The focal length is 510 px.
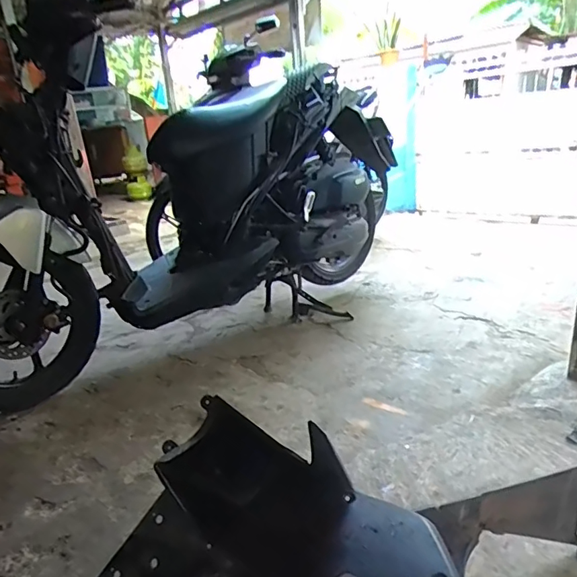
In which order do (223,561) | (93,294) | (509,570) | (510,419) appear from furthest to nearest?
(93,294) > (510,419) > (509,570) > (223,561)

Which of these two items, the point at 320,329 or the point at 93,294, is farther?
the point at 320,329

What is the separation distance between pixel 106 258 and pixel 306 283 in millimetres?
910

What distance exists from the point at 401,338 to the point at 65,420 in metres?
1.078

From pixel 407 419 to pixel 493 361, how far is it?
0.435 metres

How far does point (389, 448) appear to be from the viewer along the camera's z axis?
1145 millimetres

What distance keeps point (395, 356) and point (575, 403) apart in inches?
20.50

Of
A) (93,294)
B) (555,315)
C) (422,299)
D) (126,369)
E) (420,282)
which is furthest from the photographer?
(420,282)

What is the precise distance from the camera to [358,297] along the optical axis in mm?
2186

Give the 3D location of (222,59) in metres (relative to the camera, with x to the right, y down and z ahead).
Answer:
(-0.342, -1.157, 2.670)

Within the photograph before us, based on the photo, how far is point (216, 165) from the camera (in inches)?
65.22

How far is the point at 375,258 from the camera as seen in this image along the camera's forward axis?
277.8 cm

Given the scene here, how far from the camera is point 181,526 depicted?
53.3 centimetres

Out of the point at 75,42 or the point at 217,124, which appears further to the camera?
the point at 217,124

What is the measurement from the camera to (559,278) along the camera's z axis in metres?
2.197

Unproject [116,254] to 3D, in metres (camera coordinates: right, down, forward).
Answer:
(-0.531, -0.103, 1.547)

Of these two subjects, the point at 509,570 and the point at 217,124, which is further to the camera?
the point at 217,124

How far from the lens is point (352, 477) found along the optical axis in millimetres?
1037

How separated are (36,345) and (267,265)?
0.757 meters

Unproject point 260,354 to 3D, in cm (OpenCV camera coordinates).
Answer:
(-9.6, 22.6, 171.4)

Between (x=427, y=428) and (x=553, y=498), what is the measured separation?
1.487 ft

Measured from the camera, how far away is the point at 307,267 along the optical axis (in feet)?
6.459

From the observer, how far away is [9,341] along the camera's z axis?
4.247 ft
